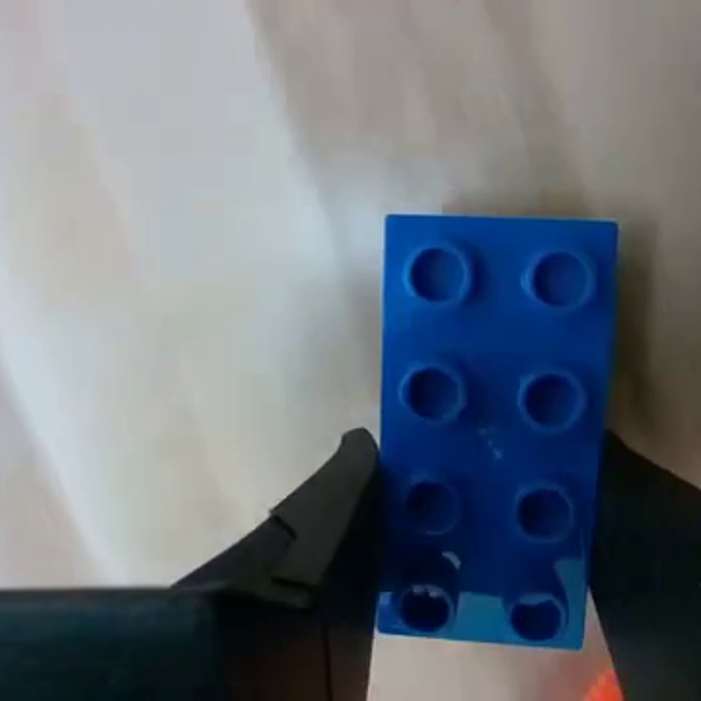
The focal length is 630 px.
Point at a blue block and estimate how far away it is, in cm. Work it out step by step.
Position in the image: (499, 283)
Edge pixels: (489, 641), (502, 219)
Size in pixels = sqrt((502 - 489)^2 + (641 - 219)^2) = 422 px
True size: about 5.7 cm
Distance = focal length * true size / size in pixels = 630 * 5.7 / 422 = 8.5 cm
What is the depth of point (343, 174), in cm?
11.0
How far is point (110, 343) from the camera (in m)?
0.13
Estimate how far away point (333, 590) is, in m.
0.06
